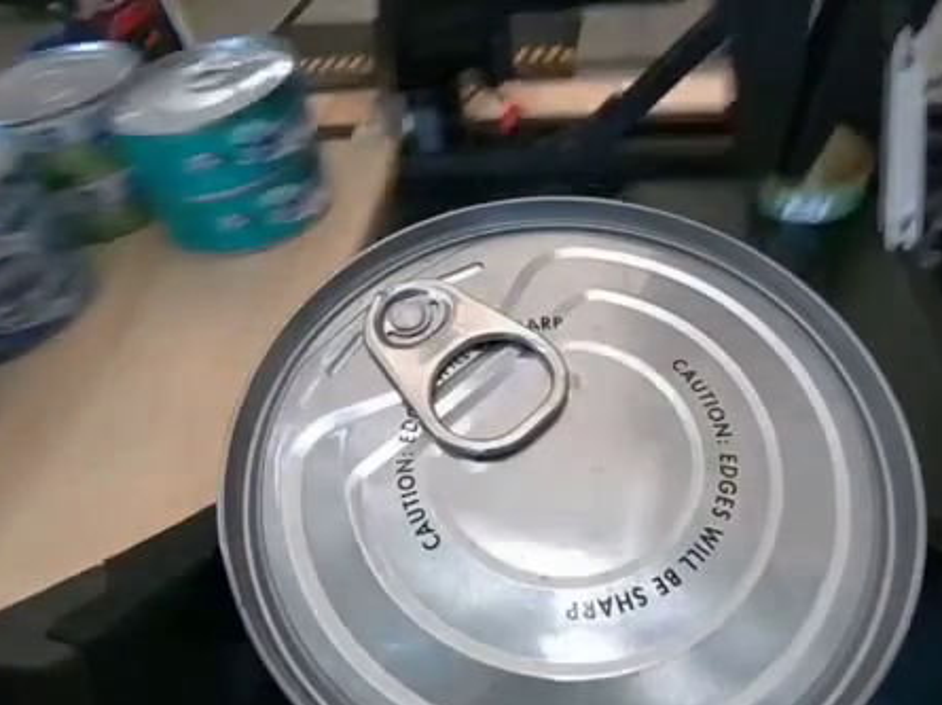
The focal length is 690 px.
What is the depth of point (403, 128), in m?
0.63
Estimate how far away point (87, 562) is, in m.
0.21
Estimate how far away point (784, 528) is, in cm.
8.4
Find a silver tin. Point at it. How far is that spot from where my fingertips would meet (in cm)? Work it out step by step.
Where the fingertips would meet: at (556, 507), depth ≈ 11.0 cm
Silver tin: at (572, 487), depth ≈ 8.7 cm
Forward = object depth − fingertip depth = 8.7 − 11.0 = -2.3 cm
Right of the fingertips ≈ 0.0 cm
Down from the fingertips ≈ -0.6 cm
Total distance = √(forward² + right² + down²) = √((-2.3)² + 0.0² + (-0.6)²) = 2.4 cm
